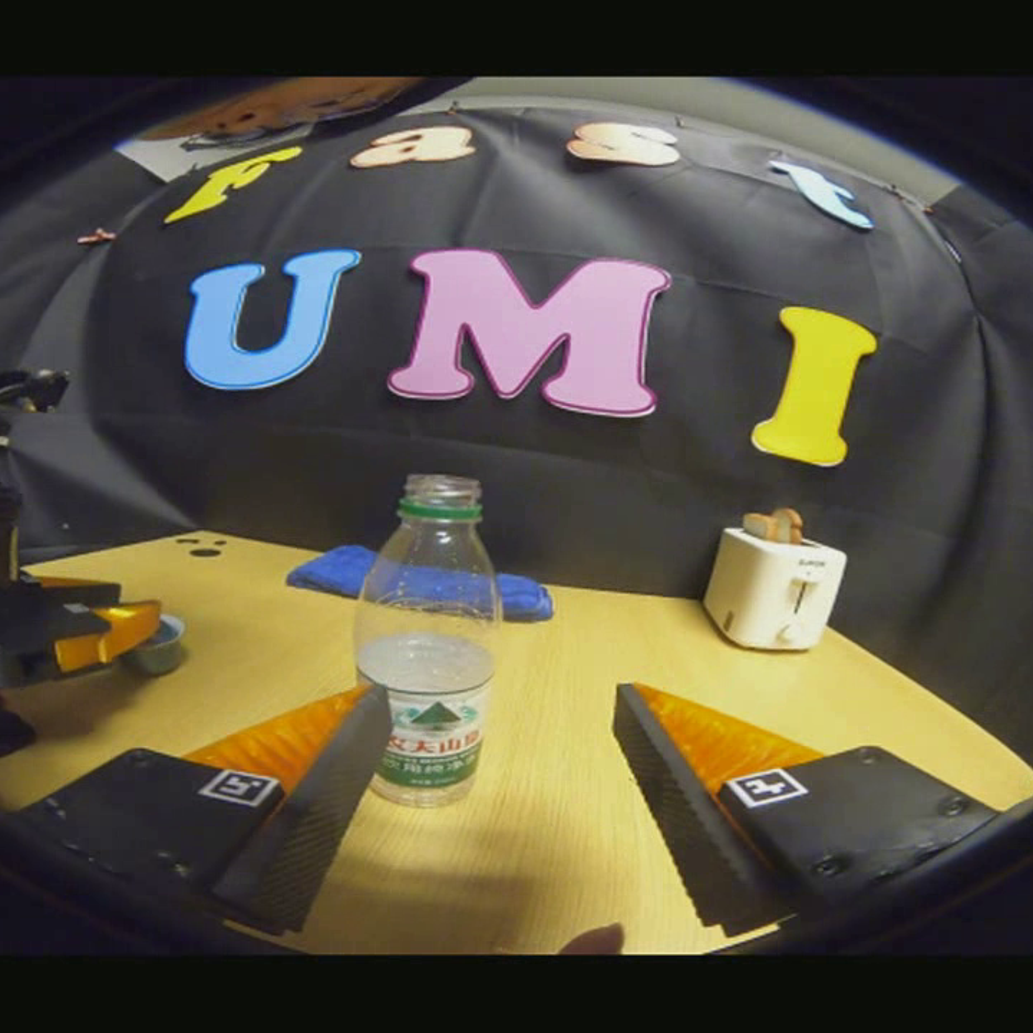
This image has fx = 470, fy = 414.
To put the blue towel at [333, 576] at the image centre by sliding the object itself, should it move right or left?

right

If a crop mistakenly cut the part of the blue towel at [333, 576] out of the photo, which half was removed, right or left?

left

